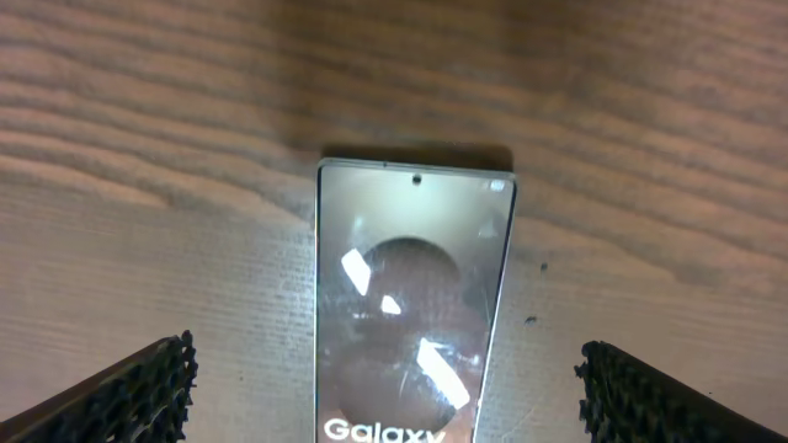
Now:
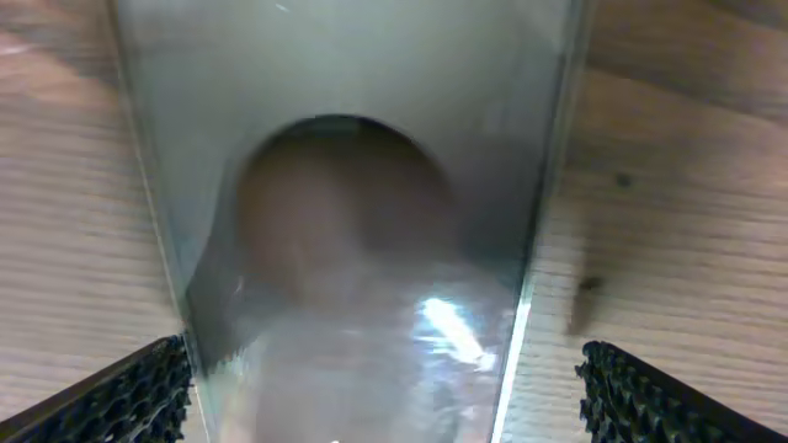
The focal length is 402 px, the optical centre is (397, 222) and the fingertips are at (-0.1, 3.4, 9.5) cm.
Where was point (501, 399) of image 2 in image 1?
[483, 383]
